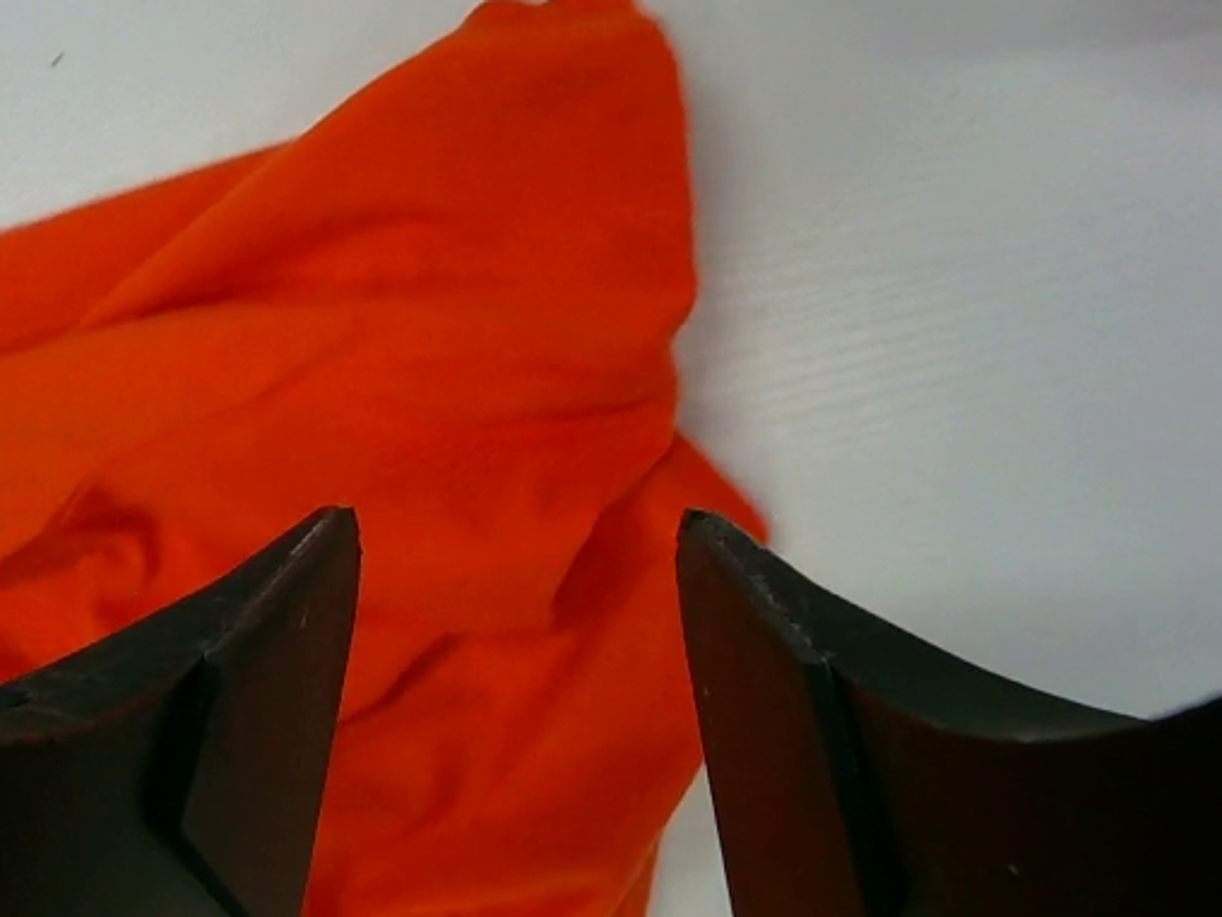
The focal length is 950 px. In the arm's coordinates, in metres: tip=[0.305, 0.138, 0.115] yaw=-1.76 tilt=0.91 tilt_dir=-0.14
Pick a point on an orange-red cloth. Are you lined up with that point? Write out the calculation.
Orange-red cloth: at (407, 316)
Going straight down, the gripper lands at: (538, 503)
Gap right in the picture ≈ -0.032 m
Gap up in the picture ≈ 0.046 m
Picture right, in the arm's axes = (cos(yaw), sin(yaw)) = (cos(-1.76), sin(-1.76)) = (-0.188, -0.982)
Picture up, in the arm's axes = (-sin(yaw), cos(yaw)) = (0.982, -0.188)
Move = gap right × picture right + gap up × picture up = -0.032 × (-0.188, -0.982) + 0.046 × (0.982, -0.188) = (0.051, 0.023) m
Goal = tip + move = (0.305, 0.138) + (0.051, 0.023) = (0.356, 0.161) m
Distance to move = √(0.051² + 0.023²) = 0.056 m
Lined up (within 0.02 m)? 0.056 ≥ 0.02, so no
